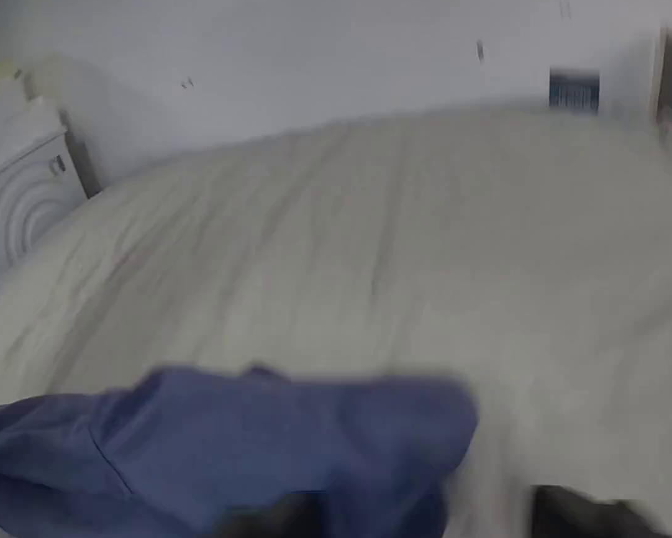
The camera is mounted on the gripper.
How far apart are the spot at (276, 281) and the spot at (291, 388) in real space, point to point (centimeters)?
Roughly 13.5 centimeters in a straight line.
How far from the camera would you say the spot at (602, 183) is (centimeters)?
39.3 centimeters.
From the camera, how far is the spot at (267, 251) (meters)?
That's 0.403 meters.
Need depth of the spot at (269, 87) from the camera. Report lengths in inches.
The spot at (269, 87) sits about 44.1 inches away.
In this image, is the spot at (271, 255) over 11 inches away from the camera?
Yep.
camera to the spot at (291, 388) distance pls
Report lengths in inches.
The spot at (291, 388) sits about 9.4 inches away.
